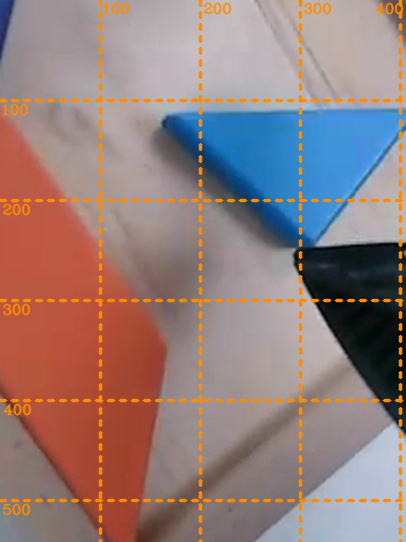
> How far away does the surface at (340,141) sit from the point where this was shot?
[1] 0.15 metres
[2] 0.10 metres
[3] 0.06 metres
[1] 0.15 metres
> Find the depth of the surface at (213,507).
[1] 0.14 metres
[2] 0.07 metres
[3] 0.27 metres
[1] 0.14 metres
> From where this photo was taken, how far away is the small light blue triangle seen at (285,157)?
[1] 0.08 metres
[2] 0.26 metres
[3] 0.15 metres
[3] 0.15 metres
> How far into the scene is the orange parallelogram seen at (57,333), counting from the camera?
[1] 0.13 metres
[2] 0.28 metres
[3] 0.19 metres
[1] 0.13 metres
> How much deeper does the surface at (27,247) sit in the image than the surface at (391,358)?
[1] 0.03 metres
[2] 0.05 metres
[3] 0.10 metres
[1] 0.03 metres
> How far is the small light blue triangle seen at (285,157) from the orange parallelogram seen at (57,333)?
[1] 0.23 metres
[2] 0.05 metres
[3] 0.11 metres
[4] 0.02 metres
[2] 0.05 metres
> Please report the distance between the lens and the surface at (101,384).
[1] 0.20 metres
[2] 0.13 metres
[2] 0.13 metres
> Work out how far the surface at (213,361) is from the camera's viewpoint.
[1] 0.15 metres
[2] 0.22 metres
[1] 0.15 metres
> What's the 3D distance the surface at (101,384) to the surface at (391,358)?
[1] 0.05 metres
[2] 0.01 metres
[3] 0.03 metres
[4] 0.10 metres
[1] 0.05 metres
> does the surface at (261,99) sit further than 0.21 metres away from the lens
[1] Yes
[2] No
[2] No
